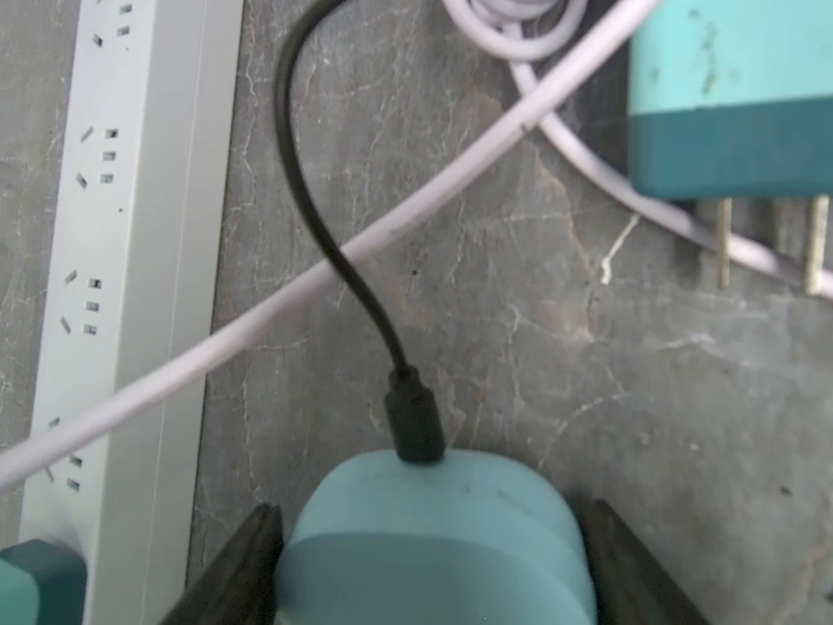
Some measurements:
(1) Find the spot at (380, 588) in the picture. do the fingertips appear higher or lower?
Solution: In the picture, the fingertips appear higher than the spot at (380, 588).
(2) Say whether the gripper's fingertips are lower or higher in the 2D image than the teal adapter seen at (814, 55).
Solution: In the 2D image, the gripper's fingertips appear lower than the teal adapter seen at (814, 55).
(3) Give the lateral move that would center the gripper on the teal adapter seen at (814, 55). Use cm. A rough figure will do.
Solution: From here, 5 cm to the right.
